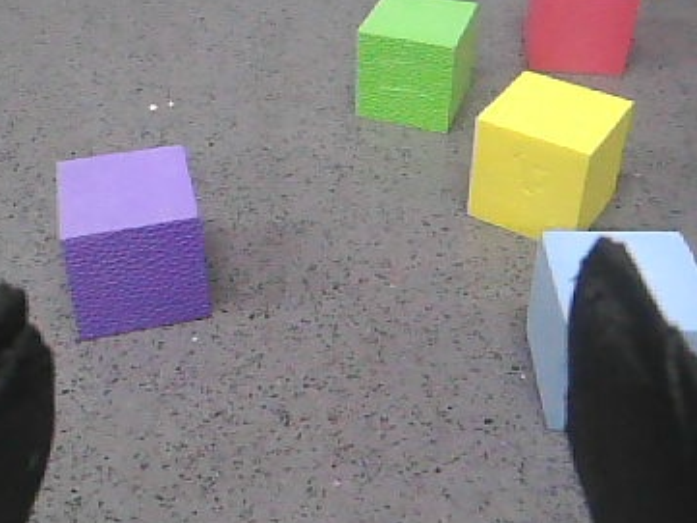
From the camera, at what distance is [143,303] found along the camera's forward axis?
1.428 ft

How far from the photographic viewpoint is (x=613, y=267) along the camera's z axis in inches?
4.31

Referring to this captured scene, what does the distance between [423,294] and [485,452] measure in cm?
9.4

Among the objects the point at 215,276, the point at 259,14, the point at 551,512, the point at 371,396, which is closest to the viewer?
the point at 551,512

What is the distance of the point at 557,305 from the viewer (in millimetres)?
382

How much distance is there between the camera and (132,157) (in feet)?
1.463

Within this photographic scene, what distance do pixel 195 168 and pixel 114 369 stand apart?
154mm

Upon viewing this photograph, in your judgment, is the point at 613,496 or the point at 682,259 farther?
the point at 682,259

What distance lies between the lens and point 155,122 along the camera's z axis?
57.9 centimetres

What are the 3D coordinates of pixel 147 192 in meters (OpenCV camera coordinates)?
(-0.091, -0.031, 0.425)

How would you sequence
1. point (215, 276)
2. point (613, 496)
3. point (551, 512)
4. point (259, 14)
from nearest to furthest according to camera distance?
point (613, 496), point (551, 512), point (215, 276), point (259, 14)

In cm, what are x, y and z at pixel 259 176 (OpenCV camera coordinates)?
(-5.1, -4.8, 53.6)

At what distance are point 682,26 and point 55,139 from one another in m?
0.447

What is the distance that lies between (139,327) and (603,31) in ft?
1.165

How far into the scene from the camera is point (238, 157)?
21.69 inches

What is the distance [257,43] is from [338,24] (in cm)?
6.5

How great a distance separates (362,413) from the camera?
40.9 cm

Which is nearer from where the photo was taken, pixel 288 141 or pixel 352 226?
pixel 352 226

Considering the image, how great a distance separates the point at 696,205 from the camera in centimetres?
51.9

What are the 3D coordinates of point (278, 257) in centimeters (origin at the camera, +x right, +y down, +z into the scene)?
(-3.5, -0.2, 48.3)

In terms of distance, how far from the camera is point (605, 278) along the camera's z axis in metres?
0.110

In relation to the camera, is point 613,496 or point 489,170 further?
point 489,170

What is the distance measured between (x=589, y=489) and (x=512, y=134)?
367 millimetres
